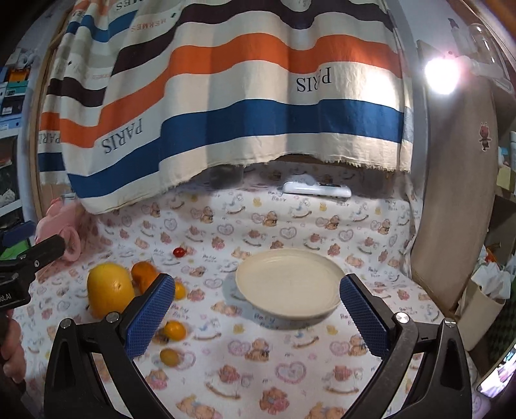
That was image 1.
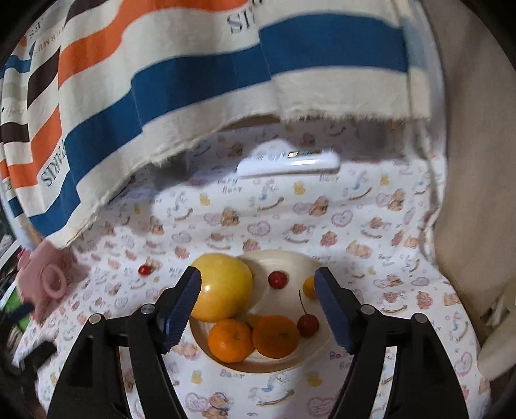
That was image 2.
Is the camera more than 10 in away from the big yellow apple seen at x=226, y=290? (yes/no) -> No
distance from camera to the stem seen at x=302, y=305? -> 9.3 in
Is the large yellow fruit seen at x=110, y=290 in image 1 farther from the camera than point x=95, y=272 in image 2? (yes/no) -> No
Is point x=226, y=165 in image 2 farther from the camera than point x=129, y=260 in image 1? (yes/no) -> No
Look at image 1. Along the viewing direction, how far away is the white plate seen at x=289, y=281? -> 13.5 in
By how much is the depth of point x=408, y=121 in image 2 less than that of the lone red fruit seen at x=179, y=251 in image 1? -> 7.2 in
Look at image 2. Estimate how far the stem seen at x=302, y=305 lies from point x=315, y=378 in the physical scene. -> 4.0 in
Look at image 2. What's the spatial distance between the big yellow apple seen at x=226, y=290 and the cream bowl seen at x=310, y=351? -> 4.4 in
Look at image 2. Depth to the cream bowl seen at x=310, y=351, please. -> 6.6 in
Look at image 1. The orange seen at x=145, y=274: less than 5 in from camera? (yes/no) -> No
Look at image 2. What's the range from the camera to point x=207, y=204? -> 10.9 in
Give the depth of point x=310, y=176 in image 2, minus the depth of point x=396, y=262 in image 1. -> -6.4 in
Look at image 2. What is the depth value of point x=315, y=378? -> 5.9 in
